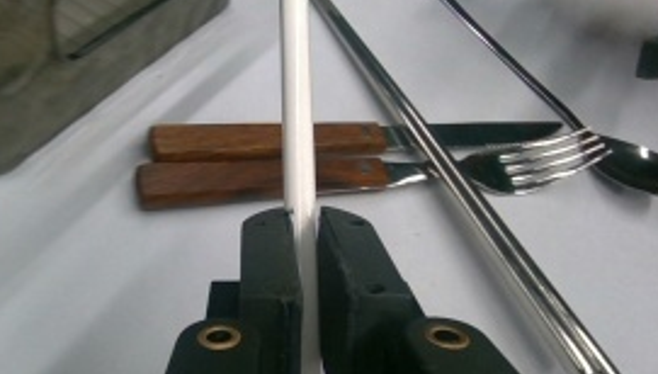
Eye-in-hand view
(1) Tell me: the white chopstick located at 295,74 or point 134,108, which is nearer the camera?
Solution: That's the white chopstick located at 295,74.
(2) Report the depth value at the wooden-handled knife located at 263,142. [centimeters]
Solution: Estimated at 20.2 cm.
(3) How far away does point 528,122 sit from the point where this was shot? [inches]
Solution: 10.8 in.
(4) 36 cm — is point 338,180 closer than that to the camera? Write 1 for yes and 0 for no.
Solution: 1
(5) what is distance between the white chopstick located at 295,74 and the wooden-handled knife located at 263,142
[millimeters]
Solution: My estimate is 101 mm.
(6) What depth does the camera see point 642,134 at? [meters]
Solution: Somewhere near 0.302 m.
